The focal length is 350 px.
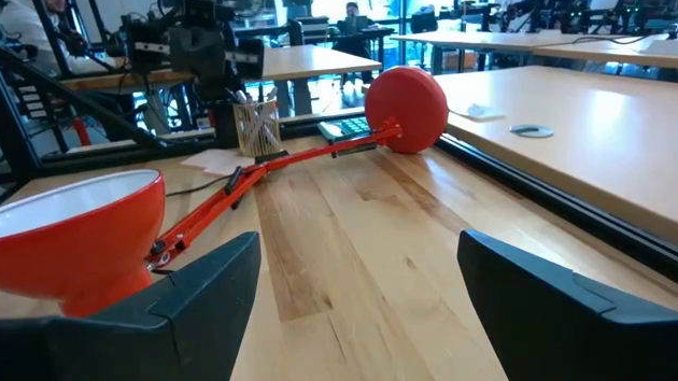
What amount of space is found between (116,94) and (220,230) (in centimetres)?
208.2

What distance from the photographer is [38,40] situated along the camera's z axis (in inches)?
82.14

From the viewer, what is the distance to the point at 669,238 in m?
0.374

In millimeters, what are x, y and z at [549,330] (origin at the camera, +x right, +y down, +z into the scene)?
(43, 29, 71)

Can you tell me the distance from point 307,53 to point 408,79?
2371 millimetres

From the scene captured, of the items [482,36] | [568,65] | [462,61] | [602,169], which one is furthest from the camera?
[462,61]

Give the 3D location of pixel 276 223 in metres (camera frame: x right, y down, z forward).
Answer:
(-0.078, 0.041, 0.434)

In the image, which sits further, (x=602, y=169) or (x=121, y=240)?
(x=602, y=169)

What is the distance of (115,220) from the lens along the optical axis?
0.198 meters

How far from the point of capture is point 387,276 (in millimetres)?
334

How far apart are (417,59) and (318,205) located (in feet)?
12.473

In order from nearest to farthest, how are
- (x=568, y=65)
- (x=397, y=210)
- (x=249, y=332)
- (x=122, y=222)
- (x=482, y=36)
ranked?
(x=122, y=222), (x=249, y=332), (x=397, y=210), (x=568, y=65), (x=482, y=36)

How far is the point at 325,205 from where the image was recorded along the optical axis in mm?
469

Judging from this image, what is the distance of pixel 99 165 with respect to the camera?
2.158 feet

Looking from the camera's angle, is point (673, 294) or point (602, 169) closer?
point (673, 294)

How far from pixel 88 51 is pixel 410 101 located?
2422 millimetres

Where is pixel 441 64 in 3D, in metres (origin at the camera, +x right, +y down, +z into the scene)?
(1.005, -1.234, 3.408)

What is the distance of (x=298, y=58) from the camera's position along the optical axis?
238.3 centimetres

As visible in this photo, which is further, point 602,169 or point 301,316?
point 602,169

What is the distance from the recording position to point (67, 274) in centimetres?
18.8

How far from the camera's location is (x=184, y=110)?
2392mm

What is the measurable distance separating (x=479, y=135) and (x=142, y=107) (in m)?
2.116

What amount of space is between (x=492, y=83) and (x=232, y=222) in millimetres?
1022
